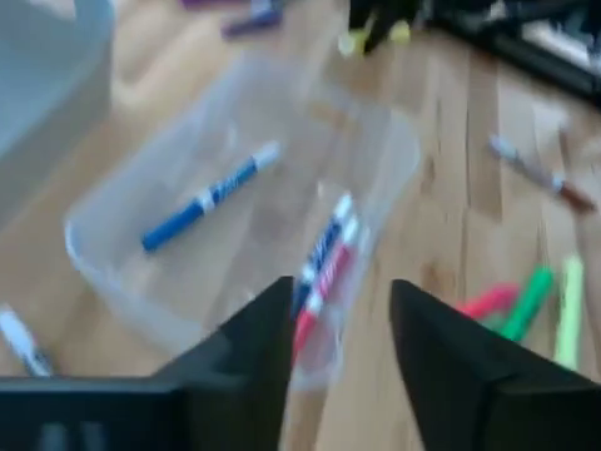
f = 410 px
### Range to the red marker located at (313, 315)? I need it in centimetres. Number only.
26.6

### Measure the straight-line distance from the surface at (378, 434) to the red marker located at (313, 315). I need it in centimetres. Number only.
8.3

### I'm trying to tell which is farther from the camera, the surface at (79, 350) or the surface at (567, 217).
surface at (567, 217)

